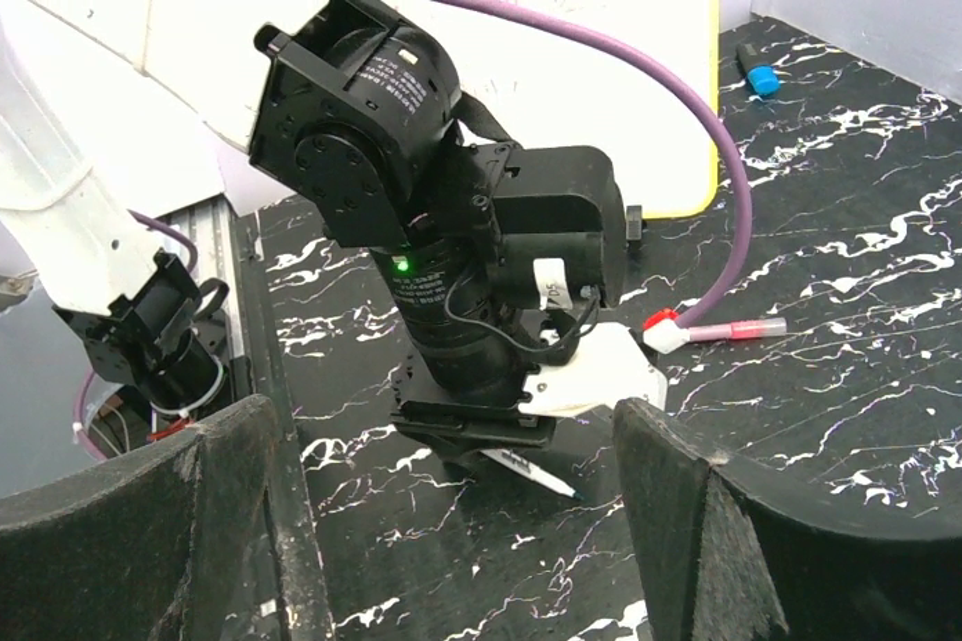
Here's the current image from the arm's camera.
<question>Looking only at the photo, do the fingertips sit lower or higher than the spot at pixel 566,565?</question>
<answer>The fingertips are higher in the photo.</answer>
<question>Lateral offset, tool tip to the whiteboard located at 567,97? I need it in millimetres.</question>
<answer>With respect to the gripper tips, the lateral displacement of the whiteboard located at 567,97 is 96 millimeters to the right.</answer>
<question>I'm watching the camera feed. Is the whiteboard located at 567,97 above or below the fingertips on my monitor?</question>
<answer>In the frame, the whiteboard located at 567,97 is above the fingertips.</answer>
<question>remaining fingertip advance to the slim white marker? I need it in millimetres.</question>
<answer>The along-axis distance from the fingertips to the slim white marker works out to 111 millimeters.</answer>
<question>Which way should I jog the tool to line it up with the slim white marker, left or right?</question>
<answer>To grasp the slim white marker, the jaws have to slide right.</answer>
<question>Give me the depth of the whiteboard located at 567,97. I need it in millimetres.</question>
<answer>The picture puts the whiteboard located at 567,97 at a depth of 519 millimeters.</answer>
